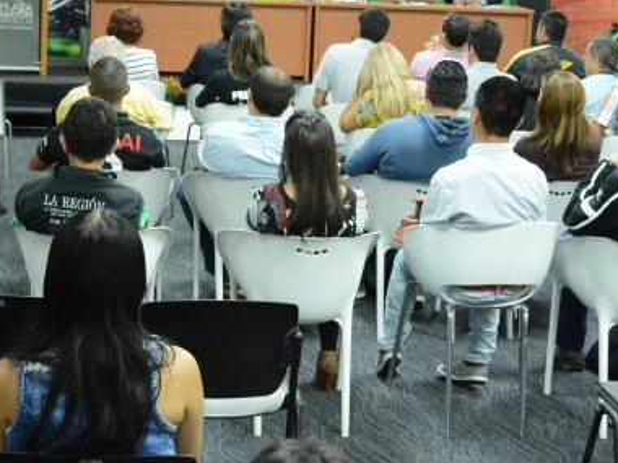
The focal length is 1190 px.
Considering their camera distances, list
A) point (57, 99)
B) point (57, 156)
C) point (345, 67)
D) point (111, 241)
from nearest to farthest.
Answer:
point (111, 241)
point (57, 156)
point (345, 67)
point (57, 99)

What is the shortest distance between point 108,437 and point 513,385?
111 inches

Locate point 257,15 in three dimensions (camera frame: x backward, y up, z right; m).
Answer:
(-10.90, 1.99, -0.47)

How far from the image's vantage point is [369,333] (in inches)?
216

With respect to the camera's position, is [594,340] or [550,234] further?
[594,340]

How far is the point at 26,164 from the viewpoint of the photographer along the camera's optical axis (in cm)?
898

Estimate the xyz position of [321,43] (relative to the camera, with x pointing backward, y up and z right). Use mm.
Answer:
(-11063, 1755, 113)

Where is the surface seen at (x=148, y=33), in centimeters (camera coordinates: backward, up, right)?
(-1083, 183, -147)

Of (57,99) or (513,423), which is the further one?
(57,99)

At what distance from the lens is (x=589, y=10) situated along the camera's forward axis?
45.6ft

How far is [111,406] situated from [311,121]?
1.91 m

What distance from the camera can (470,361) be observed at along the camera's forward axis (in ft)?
15.9

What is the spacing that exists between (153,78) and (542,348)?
10.7 feet

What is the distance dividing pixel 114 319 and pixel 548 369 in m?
2.74

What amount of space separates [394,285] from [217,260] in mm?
734

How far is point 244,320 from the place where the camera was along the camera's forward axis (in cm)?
327

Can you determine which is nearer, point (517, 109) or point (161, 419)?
point (161, 419)

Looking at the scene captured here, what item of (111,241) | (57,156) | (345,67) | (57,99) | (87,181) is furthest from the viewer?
(57,99)

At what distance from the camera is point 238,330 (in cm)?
329

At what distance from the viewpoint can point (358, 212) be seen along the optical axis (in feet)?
13.9

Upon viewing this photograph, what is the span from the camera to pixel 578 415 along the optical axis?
15.4 ft

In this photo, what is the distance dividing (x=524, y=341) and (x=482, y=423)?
0.44m

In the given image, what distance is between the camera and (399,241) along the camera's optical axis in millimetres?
4681
